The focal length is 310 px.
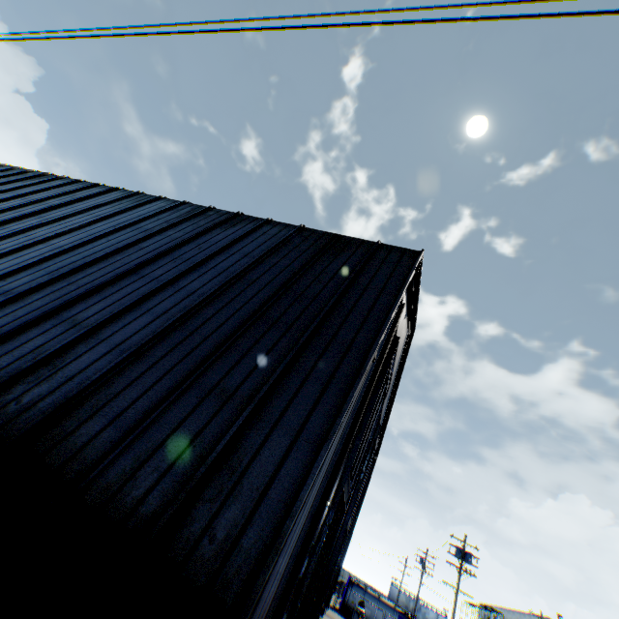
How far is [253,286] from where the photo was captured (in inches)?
328

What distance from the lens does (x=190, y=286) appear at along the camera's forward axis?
8.33 meters

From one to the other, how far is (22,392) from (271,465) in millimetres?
4820

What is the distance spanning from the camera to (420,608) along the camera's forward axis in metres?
63.7

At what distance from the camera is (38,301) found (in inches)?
307

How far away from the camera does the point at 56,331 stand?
691 cm

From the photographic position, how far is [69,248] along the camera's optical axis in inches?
390

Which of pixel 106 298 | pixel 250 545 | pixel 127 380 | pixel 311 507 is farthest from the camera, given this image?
pixel 106 298

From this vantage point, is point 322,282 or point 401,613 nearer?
point 322,282

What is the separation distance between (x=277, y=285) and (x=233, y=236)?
359 centimetres

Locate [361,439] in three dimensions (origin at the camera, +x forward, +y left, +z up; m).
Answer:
(10.50, -1.76, -4.41)

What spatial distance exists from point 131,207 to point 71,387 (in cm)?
961

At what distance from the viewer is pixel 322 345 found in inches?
258

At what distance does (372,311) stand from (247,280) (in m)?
3.56

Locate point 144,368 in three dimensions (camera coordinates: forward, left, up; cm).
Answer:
(605, 322, -116)

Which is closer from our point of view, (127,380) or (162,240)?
(127,380)

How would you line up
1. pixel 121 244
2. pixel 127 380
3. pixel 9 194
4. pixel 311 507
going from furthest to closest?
1. pixel 9 194
2. pixel 121 244
3. pixel 311 507
4. pixel 127 380

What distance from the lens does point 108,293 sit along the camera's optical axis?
808 cm

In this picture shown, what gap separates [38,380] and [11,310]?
9.84 feet

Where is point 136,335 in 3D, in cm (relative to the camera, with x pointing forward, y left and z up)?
(682, 380, -56)

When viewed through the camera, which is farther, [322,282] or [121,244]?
[121,244]

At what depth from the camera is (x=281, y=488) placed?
170 inches

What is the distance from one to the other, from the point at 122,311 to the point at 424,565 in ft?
163
